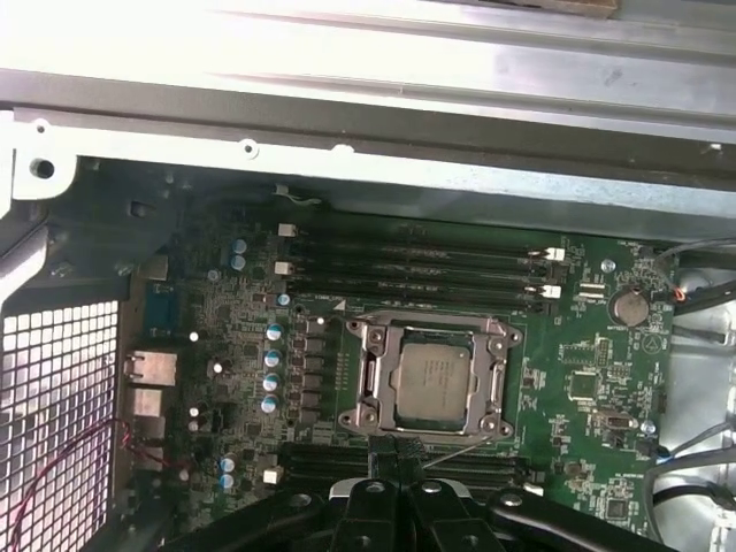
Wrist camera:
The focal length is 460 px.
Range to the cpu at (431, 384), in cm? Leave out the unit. 26.3
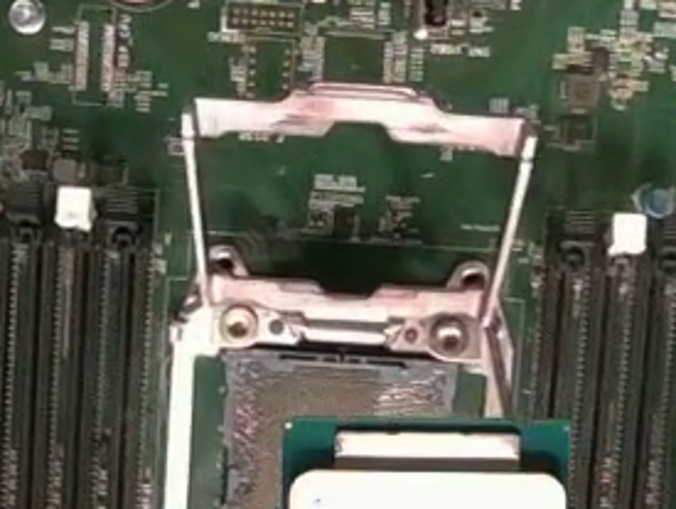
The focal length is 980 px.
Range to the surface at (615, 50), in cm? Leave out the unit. 21.7
